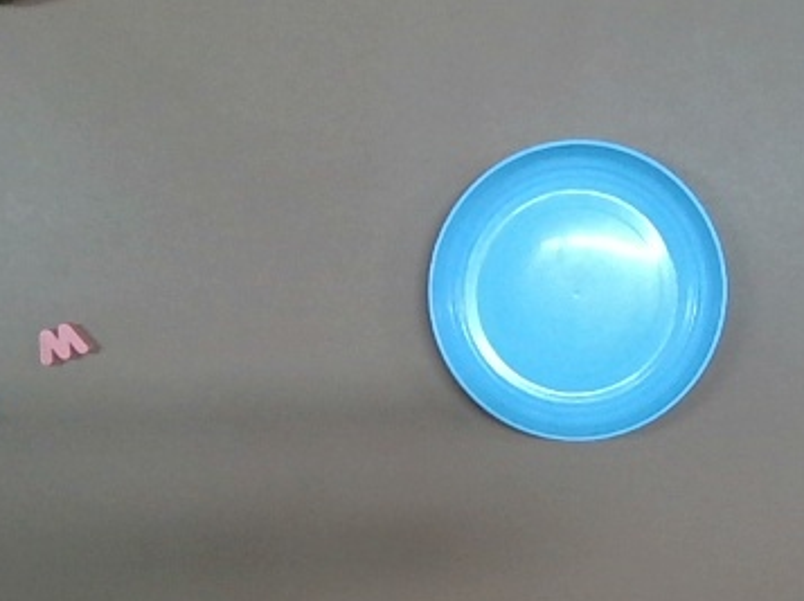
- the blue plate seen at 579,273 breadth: 20 cm
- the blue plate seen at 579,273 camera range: 59 cm
